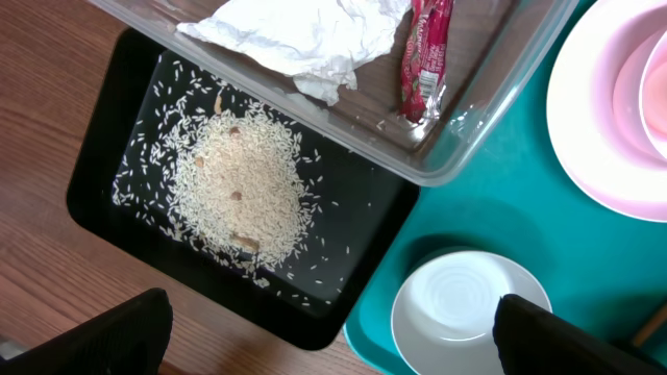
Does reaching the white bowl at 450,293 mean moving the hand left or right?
Right.
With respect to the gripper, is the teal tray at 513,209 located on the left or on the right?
Right.
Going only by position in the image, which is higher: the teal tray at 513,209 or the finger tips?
The teal tray at 513,209.
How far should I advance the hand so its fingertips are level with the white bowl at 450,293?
16.0 centimeters.
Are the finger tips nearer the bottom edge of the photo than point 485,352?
No.
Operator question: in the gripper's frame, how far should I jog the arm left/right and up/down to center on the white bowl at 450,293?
10.3 centimeters to the right / 14.9 centimeters down.
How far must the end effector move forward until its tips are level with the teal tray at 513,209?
18.1 centimeters.
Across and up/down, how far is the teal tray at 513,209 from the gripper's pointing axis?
15.2 centimeters to the right / 7.4 centimeters down.
